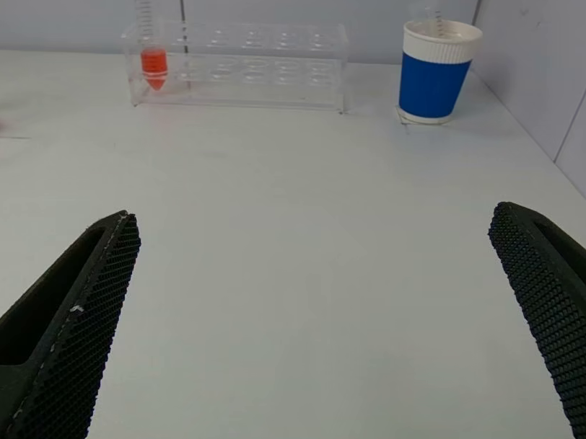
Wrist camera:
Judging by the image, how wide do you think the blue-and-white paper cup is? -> Maybe 6.3 centimetres.
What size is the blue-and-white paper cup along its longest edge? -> That's around 11.0 centimetres.
